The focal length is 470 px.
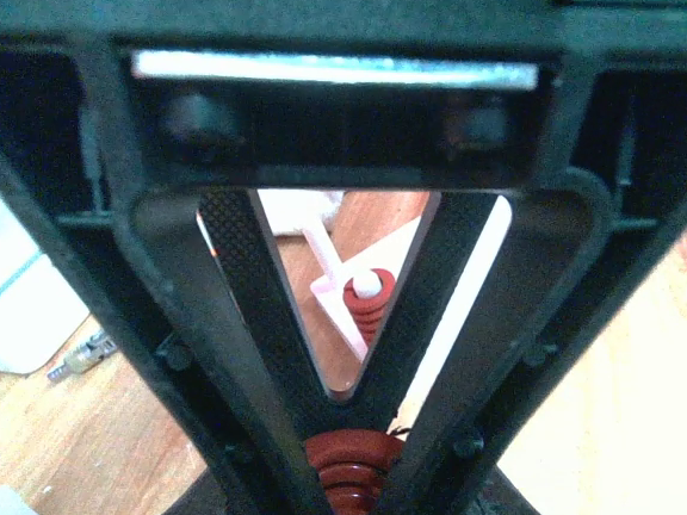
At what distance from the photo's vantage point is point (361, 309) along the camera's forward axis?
23.4cm

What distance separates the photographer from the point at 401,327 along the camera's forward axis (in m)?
0.09

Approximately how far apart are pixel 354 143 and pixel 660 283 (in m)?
0.28

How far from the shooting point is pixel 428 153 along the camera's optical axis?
0.129ft

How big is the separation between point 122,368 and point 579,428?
335mm

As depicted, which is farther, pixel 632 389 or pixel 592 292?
pixel 632 389

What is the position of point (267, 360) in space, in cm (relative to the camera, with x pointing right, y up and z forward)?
(-1.5, -2.0, 9.1)

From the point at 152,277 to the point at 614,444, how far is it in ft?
0.76

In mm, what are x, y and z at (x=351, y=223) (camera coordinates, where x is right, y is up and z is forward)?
(7, 30, 421)

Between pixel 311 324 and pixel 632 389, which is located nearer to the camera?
pixel 632 389

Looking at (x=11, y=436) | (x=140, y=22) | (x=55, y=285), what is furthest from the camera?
(x=55, y=285)

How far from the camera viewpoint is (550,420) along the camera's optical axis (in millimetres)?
222

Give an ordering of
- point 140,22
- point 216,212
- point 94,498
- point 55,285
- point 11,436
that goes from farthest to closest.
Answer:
point 55,285 → point 11,436 → point 94,498 → point 216,212 → point 140,22

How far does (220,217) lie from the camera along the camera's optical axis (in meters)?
0.09

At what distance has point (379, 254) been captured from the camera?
34.6cm

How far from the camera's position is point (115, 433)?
32.3cm

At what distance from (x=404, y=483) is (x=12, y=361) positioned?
458 mm

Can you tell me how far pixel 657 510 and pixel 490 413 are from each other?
0.18 meters

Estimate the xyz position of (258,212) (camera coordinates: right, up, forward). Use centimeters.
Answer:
(-1.6, 0.8, 8.7)

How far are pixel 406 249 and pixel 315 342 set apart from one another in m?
0.09

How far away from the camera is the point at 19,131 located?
0.106 feet

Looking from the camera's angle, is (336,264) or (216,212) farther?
(336,264)

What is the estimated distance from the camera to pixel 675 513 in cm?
17.6
